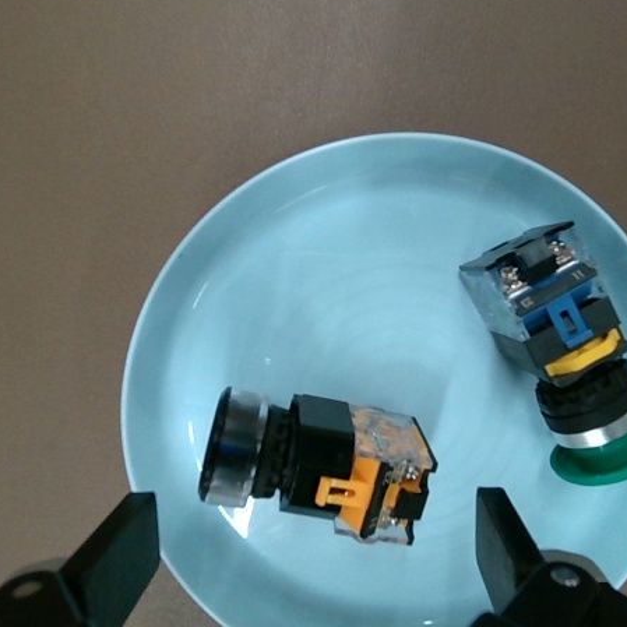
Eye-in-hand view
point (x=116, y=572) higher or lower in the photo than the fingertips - Lower
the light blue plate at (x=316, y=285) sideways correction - Left 0.1 inches
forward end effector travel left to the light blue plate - 1.2 inches
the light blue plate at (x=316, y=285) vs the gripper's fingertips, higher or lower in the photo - Higher
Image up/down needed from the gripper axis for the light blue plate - Up
